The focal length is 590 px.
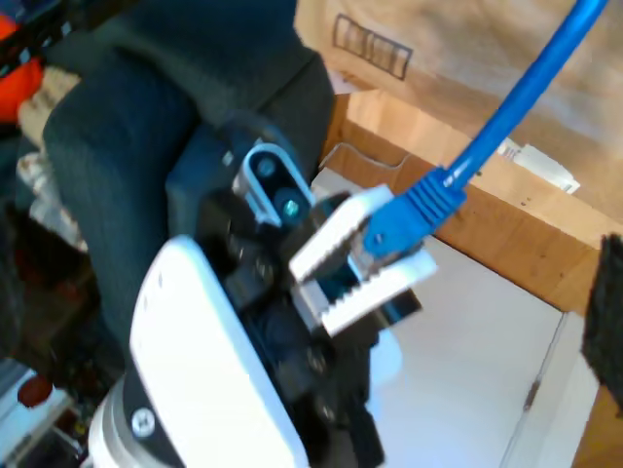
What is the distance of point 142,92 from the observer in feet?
2.87

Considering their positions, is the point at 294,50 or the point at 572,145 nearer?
the point at 572,145

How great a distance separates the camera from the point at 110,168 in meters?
0.82

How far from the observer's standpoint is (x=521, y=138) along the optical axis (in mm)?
507

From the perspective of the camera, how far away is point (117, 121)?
2.748ft

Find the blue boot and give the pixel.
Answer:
(413, 215)

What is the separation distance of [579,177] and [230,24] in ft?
1.95

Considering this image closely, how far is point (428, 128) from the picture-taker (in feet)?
2.12

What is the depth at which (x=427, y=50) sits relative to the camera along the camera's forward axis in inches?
18.61

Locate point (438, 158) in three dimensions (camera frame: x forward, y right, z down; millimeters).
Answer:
(672, 136, -83)

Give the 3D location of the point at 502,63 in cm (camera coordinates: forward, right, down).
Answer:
(46.0, 14.2, -12.9)

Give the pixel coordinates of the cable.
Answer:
[515, 97]

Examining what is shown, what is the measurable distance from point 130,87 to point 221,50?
14.3cm

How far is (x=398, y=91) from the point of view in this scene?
51.8cm

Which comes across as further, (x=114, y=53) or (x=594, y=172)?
(x=114, y=53)

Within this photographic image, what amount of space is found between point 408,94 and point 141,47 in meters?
0.54

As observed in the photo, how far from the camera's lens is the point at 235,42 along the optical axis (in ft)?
2.94

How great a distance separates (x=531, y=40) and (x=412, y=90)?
0.10 metres
